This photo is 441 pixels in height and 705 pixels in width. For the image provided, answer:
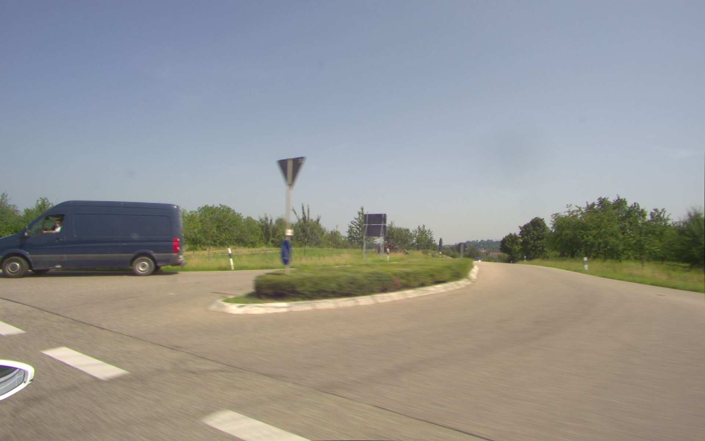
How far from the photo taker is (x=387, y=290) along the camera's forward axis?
8.80 meters

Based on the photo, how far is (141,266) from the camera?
42.9ft

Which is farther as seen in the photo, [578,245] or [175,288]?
[578,245]

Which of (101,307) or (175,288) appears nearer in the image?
(101,307)

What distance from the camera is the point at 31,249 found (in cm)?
1192

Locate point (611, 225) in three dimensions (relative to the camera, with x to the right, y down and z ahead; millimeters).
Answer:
(28740, -136, 40112)

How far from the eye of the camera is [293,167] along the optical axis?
27.9 ft

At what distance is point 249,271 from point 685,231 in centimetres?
2789

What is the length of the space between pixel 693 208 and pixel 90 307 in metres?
33.4

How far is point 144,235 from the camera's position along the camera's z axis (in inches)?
516

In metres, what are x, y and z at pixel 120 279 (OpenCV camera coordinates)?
(-6.96, 1.51, 10.78)

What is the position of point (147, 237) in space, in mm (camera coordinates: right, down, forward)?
(-7466, 377, 13114)

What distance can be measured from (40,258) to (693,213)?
116 ft

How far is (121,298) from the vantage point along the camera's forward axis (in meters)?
7.80

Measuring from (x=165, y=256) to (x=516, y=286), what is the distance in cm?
1238

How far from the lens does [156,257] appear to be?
1476cm

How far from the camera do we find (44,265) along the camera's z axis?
13.4 meters

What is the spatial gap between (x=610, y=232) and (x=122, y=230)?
52777mm

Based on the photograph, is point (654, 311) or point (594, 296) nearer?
point (654, 311)

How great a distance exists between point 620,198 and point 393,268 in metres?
74.4

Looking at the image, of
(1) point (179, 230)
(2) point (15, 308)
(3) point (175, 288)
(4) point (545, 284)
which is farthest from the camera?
(1) point (179, 230)

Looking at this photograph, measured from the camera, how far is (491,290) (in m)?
10.6

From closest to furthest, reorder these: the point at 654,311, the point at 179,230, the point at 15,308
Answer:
the point at 15,308, the point at 654,311, the point at 179,230
